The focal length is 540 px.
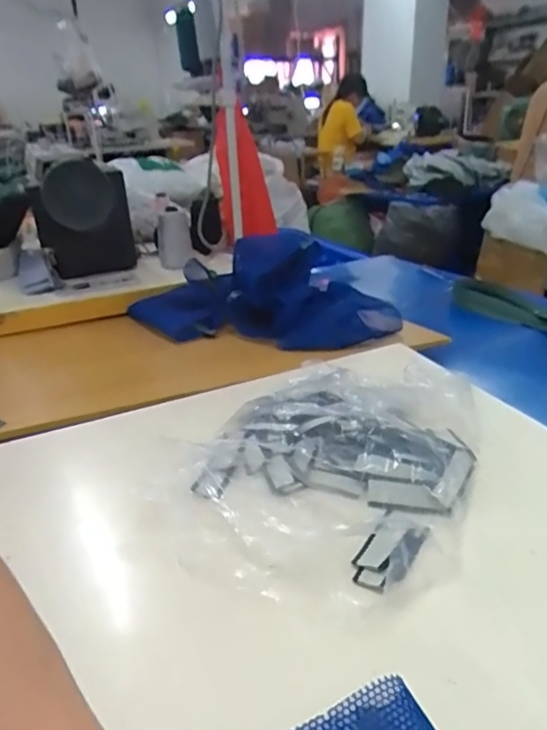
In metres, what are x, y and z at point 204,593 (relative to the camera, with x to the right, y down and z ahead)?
(-0.049, 0.160, 0.377)

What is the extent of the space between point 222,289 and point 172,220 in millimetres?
219

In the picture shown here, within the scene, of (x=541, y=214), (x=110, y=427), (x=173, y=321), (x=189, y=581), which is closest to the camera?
(x=189, y=581)

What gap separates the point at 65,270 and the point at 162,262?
0.24 meters

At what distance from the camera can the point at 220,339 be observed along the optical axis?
816mm

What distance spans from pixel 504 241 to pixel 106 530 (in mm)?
1949

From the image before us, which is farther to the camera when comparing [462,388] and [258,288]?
[258,288]

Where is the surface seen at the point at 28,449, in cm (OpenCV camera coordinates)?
(-25.3, 8.7, 55.7)

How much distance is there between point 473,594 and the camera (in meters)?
0.36

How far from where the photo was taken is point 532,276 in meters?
1.96

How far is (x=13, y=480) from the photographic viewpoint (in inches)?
21.04

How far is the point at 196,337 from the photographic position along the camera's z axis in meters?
0.85

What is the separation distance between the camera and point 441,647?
33.4cm

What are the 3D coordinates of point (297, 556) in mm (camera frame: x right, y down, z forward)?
(17, 139, 392)

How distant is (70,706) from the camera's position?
21.9 centimetres

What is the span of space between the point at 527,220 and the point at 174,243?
1.36m

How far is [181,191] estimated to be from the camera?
7.244 feet

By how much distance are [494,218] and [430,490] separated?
81.56 inches

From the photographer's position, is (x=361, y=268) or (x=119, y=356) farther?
(x=361, y=268)

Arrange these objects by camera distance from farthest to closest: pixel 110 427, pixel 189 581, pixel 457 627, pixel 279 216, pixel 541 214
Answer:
1. pixel 279 216
2. pixel 541 214
3. pixel 110 427
4. pixel 189 581
5. pixel 457 627

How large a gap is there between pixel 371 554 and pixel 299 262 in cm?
49.5

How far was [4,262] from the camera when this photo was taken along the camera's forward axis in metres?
1.11

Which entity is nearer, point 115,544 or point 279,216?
point 115,544
